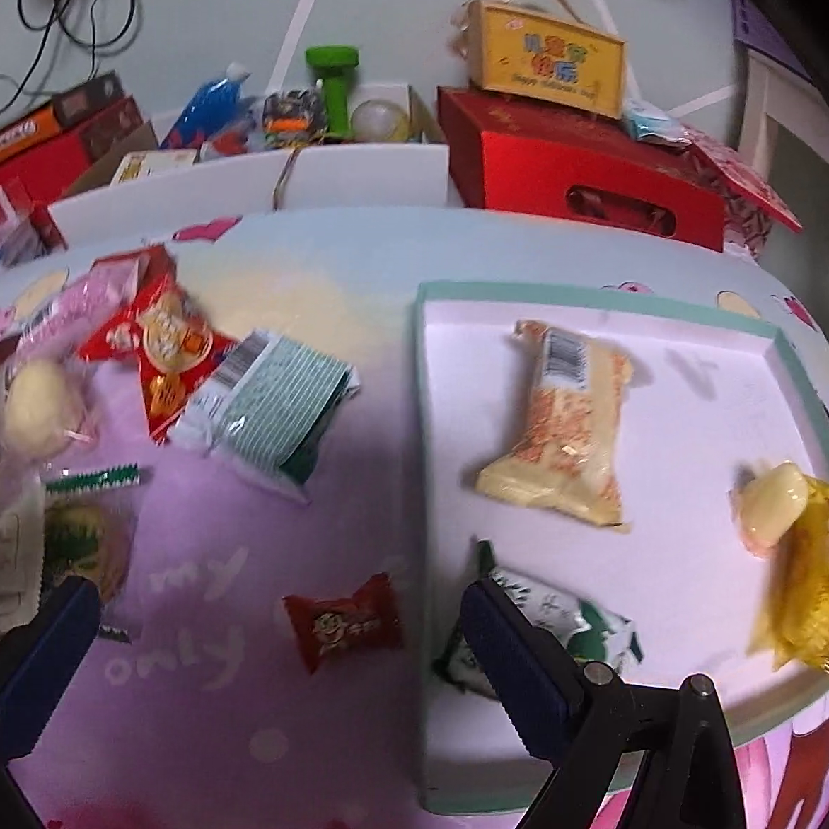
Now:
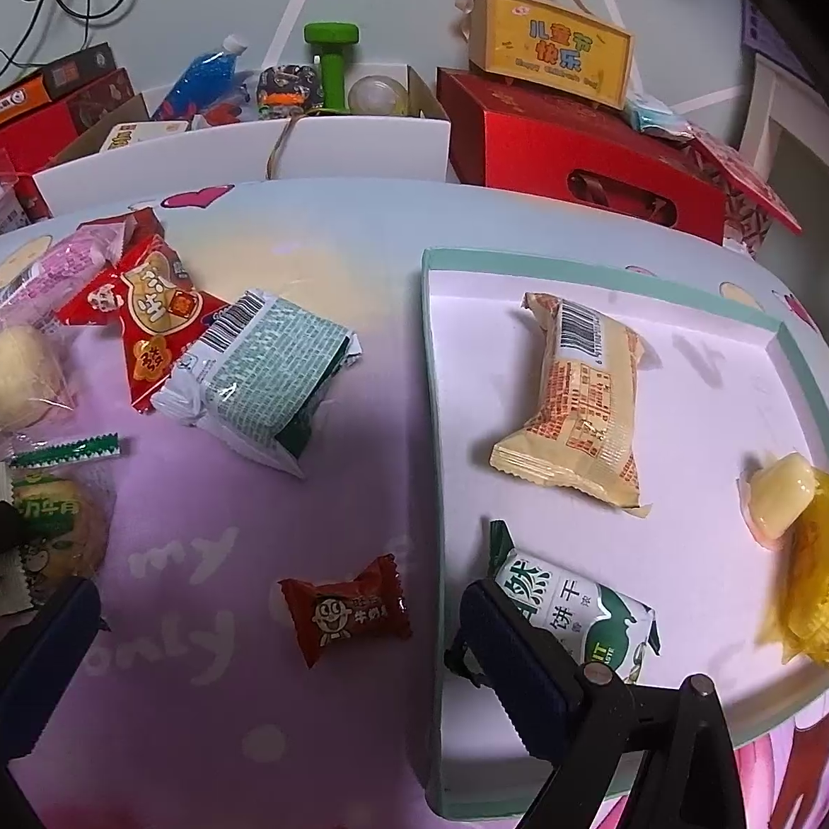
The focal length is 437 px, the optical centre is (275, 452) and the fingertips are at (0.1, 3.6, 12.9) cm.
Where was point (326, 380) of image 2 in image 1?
[327, 412]
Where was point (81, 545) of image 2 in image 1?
[105, 566]
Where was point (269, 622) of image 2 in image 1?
[274, 634]
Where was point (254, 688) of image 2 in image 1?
[261, 694]
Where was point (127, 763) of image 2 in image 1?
[142, 763]
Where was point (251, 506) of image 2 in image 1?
[259, 529]
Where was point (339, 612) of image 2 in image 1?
[336, 625]
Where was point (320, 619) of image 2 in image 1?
[319, 632]
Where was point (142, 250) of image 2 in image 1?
[155, 290]
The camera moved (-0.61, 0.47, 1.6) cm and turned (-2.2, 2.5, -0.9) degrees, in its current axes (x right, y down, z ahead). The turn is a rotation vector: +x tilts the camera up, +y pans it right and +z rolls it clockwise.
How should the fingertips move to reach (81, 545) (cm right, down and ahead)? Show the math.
In image 1: (105, 566)
Lens distortion: too large to triangulate
Estimated depth: about 14.8 cm
Right of the camera: about -7.2 cm
Down from the camera: about 3.5 cm
Offset = (right, down, depth) - fingertips = (-7.2, 3.5, 14.8) - (0.1, 3.6, 12.9) = (-7.3, -0.1, 1.9) cm
Is that point where the fingertips would close? no
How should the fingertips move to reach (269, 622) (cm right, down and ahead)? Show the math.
In image 1: (274, 634)
Lens distortion: small
Without the rotation = (274, 634) rotated by (2.2, -2.5, 0.9) degrees = (252, 615)
Disparity in x = 252 - 269 = -17 px
Pixels from centre = 252 - 275 = -23 px
Depth = (focal length * move right - pixels from centre * move ahead) / disparity = (437 * (-0.61) - (-23) * 1.6) / (-17) = (-266.57 - (-36.8)) / (-17) = -229.77 / (-17) = 13.5 cm
Right of the camera: about -0.2 cm
Down from the camera: about 5.6 cm
Offset = (right, down, depth) - fingertips = (-0.2, 5.6, 13.5) - (0.1, 3.6, 12.9) = (-0.3, 2.0, 0.6) cm
Is that point where the fingertips would close? no
